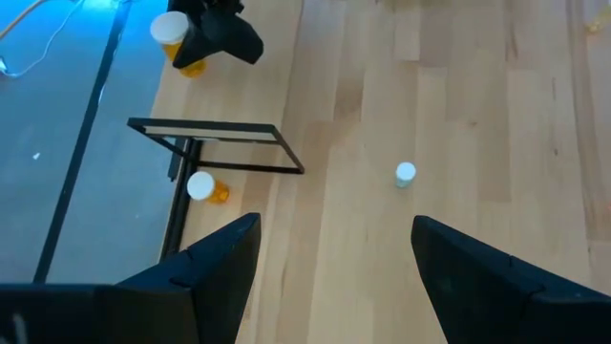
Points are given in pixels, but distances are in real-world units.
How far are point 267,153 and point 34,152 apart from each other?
1858 millimetres

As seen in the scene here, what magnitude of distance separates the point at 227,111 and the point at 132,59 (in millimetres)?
1737

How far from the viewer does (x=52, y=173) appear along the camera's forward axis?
1.642 metres

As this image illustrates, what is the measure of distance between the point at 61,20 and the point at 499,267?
2730 millimetres

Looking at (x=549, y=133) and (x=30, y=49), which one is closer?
(x=549, y=133)

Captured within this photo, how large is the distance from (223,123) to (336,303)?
305 millimetres

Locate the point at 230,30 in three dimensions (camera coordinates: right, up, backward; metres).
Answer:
(-0.076, 0.144, -0.304)

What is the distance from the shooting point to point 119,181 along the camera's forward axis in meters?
1.550

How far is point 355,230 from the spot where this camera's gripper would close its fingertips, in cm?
38.9

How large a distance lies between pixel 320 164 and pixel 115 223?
54.08 inches

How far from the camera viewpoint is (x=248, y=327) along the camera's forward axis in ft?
1.557

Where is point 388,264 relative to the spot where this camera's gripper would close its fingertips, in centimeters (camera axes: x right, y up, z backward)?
(11.1, -11.4, -35.4)

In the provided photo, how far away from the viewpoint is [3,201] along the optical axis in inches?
64.94

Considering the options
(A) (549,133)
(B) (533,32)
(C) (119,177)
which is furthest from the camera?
(C) (119,177)

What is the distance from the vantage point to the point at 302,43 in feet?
1.987

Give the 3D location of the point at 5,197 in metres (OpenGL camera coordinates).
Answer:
(-1.635, -0.119, -1.653)

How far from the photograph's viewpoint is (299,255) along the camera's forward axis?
491mm

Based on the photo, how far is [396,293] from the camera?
1.477 ft

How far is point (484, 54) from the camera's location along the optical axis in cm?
53.0

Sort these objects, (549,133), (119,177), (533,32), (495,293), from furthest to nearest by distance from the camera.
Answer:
(119,177) → (533,32) → (549,133) → (495,293)

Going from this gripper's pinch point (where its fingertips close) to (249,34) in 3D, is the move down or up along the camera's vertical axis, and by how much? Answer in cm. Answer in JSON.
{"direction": "up", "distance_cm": 16.5}

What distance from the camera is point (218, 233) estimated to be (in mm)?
86

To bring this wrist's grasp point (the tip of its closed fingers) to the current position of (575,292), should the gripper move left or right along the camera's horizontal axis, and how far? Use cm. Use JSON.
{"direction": "right", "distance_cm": 3.9}

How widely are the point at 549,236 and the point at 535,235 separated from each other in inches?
0.72

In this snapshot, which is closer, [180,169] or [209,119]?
[209,119]

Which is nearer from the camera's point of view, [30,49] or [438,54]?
[438,54]

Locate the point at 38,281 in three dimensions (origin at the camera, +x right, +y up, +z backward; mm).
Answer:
(-1301, -512, -1477)
